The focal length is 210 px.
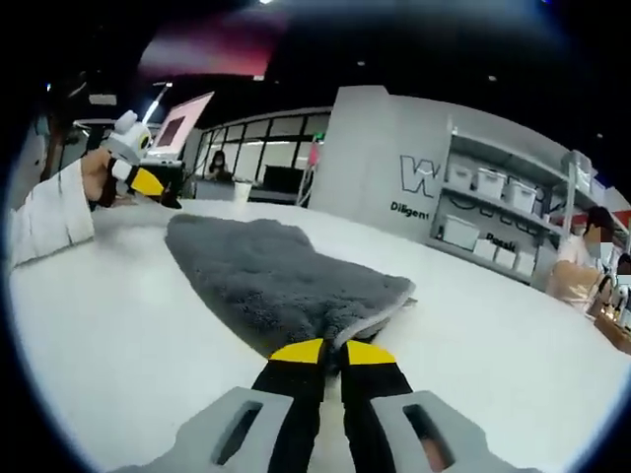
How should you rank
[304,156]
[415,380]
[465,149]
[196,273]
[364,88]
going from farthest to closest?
[304,156] > [364,88] > [465,149] > [196,273] > [415,380]

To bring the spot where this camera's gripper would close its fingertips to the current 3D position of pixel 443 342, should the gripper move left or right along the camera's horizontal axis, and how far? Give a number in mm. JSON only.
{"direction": "right", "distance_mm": 110}

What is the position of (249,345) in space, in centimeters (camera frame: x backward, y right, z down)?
(-12.3, -5.3, 6.8)

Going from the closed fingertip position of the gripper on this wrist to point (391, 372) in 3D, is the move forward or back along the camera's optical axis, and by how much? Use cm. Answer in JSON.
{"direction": "back", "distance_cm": 5.3}

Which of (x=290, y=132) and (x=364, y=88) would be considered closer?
(x=364, y=88)

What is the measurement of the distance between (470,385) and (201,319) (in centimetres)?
22.9

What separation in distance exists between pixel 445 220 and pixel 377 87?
2.134 m

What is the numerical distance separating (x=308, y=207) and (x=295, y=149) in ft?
4.931

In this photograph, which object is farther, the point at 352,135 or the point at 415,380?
the point at 352,135

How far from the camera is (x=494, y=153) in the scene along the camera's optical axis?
149.4 cm

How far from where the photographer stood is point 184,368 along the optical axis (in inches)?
3.46

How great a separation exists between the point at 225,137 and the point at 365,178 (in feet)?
14.857

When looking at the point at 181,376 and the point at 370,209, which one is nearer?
the point at 181,376

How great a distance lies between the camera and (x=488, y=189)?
4.749 feet

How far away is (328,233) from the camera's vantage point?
24.09 inches

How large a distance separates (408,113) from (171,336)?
10.070ft

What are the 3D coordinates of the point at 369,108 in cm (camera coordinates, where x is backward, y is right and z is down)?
(-244.3, 58.2, -192.2)

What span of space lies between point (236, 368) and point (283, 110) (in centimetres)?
471.5

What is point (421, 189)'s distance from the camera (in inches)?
92.37

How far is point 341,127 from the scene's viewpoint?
2.653m

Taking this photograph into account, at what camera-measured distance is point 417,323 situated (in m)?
0.211

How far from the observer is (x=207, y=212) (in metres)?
0.509

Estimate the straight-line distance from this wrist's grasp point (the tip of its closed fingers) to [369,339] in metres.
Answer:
0.051

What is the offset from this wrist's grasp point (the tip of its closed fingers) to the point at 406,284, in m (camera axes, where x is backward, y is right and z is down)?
(-0.095, 0.078, -0.011)

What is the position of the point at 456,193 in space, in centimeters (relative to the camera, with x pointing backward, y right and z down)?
(-206.7, 151.8, -61.0)

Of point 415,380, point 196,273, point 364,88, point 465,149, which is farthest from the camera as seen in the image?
point 364,88

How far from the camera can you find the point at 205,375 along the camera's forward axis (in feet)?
0.295
